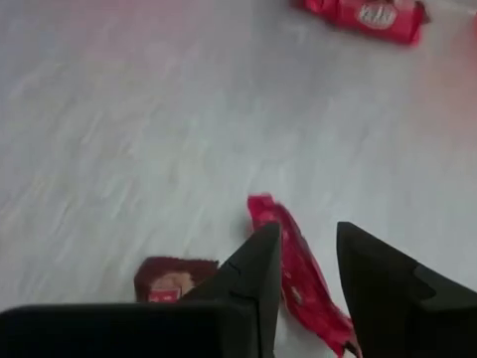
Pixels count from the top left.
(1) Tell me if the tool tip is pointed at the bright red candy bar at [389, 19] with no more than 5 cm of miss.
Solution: no
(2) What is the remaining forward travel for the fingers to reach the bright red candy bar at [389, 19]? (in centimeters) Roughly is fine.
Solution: 21
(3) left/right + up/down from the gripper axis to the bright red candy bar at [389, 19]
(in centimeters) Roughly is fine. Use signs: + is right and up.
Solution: [9, 9]
